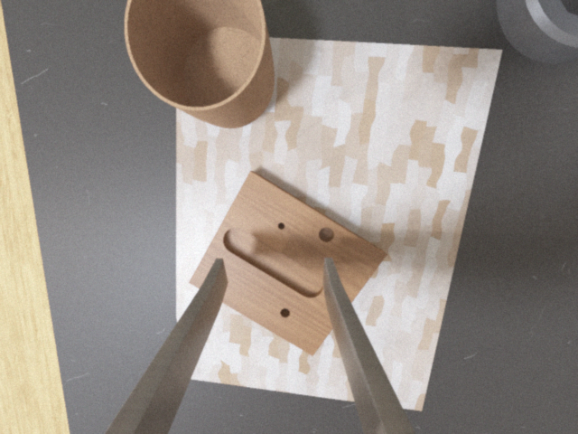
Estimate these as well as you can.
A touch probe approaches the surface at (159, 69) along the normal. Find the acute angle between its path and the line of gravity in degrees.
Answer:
88 degrees
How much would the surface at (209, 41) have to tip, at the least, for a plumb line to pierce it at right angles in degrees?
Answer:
0 degrees
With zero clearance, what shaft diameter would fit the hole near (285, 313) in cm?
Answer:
0.8 cm
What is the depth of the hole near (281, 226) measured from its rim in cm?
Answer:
0.9 cm
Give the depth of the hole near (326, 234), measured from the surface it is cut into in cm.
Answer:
0.8 cm
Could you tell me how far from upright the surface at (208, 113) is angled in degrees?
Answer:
1 degree
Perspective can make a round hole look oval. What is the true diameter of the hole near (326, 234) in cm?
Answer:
1.2 cm
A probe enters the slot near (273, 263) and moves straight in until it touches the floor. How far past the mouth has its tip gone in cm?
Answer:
0.6 cm
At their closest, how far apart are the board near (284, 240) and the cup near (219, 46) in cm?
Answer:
3.3 cm
